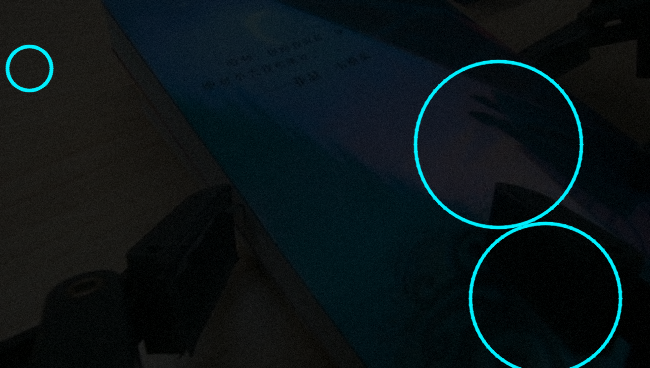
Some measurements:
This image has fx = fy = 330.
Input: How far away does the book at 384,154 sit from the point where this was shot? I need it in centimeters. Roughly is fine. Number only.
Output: 10
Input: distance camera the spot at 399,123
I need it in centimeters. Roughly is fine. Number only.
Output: 11
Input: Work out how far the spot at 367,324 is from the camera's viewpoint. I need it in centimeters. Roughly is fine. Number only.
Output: 7
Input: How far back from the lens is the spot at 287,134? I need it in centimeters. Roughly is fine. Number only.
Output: 10
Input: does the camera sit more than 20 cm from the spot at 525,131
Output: No.
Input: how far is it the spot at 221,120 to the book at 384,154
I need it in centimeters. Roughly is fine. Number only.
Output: 5
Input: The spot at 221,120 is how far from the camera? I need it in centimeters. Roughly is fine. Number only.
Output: 10
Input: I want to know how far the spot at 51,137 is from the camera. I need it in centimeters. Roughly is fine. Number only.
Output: 13
